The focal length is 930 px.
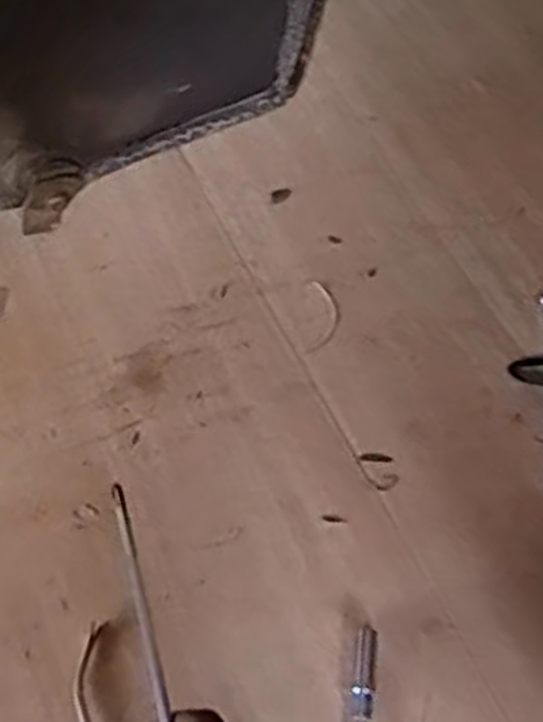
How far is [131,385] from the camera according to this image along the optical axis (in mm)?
637

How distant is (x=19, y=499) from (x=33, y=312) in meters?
0.138

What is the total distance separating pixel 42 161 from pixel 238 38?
89 millimetres

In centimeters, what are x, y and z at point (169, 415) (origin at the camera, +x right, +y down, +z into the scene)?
(-6.9, 3.6, 62.5)

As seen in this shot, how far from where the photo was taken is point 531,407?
62.0 centimetres

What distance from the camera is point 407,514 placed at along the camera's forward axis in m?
0.593

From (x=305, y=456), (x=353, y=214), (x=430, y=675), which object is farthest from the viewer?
(x=353, y=214)

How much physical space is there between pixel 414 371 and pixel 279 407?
3.72 inches

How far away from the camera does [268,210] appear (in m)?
0.696

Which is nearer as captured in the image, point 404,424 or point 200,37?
point 200,37

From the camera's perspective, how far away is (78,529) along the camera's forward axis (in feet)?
1.935

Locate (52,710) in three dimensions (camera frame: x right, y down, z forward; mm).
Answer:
(-128, 204, 545)

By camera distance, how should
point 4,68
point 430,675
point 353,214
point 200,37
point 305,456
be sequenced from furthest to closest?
point 353,214
point 305,456
point 430,675
point 200,37
point 4,68

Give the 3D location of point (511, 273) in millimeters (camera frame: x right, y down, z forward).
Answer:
(168, -62, 662)

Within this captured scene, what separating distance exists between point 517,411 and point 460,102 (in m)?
0.264

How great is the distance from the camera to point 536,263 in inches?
26.08

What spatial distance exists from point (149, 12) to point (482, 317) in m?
0.398

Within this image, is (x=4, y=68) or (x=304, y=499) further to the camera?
(x=304, y=499)

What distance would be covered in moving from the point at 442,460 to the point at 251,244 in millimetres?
209

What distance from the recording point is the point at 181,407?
2.057ft

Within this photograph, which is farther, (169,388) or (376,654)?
(169,388)

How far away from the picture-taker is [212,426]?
0.621 meters

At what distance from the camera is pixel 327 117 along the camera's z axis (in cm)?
72.8
